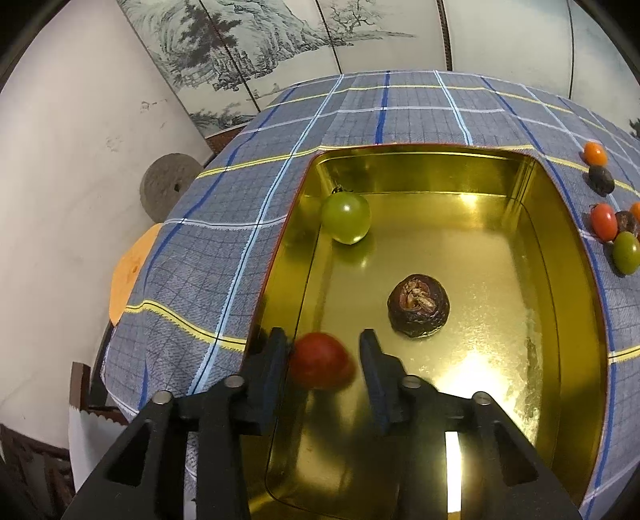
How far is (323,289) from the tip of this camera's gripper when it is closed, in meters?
0.042

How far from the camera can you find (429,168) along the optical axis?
6.26 inches

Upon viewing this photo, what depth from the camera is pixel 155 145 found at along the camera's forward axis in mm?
1090

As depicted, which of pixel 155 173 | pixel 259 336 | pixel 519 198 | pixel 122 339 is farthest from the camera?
pixel 155 173

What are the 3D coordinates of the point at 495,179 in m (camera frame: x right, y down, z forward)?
(0.136, -0.071, 0.145)

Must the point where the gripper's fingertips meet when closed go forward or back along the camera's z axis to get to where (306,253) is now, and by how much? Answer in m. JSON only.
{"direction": "forward", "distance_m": 0.035}

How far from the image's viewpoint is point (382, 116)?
10.53 inches

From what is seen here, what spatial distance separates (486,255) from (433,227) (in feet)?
0.147

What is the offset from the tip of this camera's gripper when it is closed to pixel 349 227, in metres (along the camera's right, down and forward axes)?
(0.019, -0.063, 0.026)

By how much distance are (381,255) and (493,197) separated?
11.4 cm

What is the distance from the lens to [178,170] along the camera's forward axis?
3.967ft

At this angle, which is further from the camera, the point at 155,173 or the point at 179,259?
the point at 155,173

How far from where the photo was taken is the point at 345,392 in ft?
0.421

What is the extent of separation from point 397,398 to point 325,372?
45 millimetres

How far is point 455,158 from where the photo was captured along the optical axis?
5.64 inches

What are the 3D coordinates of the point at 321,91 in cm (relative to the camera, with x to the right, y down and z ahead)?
(0.2, -34.9, 38.4)

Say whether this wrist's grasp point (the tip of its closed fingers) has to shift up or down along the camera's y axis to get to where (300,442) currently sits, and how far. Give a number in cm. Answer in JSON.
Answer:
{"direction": "down", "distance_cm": 6.6}

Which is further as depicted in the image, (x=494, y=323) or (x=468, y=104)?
(x=468, y=104)

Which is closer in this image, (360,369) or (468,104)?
(360,369)

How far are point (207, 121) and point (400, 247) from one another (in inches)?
63.35

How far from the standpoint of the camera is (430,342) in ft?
0.422

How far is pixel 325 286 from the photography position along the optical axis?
0.167 metres

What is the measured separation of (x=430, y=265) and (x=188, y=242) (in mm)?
223

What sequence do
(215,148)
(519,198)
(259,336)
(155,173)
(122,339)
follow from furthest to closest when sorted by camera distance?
(215,148)
(155,173)
(122,339)
(519,198)
(259,336)

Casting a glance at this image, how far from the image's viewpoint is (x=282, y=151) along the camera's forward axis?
0.282 meters

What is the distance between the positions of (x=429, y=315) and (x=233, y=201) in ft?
0.754

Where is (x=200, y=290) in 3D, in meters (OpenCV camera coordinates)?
(-0.104, 0.017, 0.195)
